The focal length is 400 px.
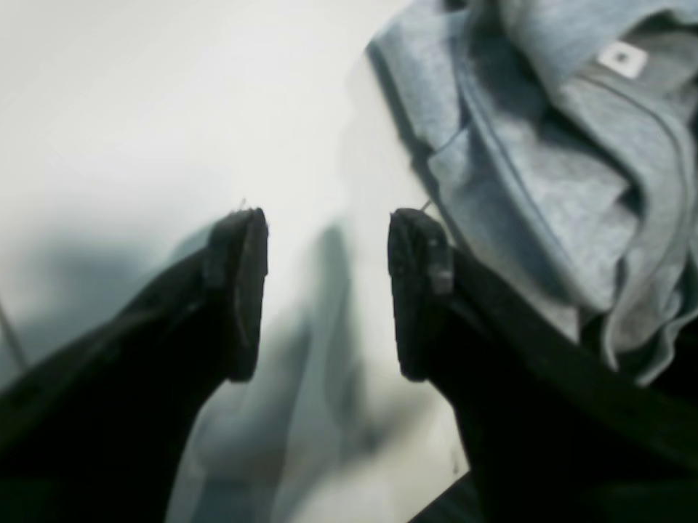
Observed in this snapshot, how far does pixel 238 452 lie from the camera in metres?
0.13

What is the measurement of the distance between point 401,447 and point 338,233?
0.10 m

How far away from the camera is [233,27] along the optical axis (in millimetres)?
131

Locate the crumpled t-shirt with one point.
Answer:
(557, 181)

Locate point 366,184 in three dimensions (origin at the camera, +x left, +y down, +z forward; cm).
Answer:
(-0.7, -3.1, 16.0)

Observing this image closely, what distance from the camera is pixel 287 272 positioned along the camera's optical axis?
14.3 centimetres

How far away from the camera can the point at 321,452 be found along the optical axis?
0.15m

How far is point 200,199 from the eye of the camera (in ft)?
0.42

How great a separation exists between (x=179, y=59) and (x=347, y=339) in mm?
114

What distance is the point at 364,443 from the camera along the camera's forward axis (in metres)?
0.16

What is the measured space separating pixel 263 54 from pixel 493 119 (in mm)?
89

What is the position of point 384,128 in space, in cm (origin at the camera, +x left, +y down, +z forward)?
(-1.5, -5.5, 16.4)

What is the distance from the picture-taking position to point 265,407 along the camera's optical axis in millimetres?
139

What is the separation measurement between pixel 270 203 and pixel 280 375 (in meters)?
0.06

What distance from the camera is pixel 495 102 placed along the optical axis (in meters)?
0.16
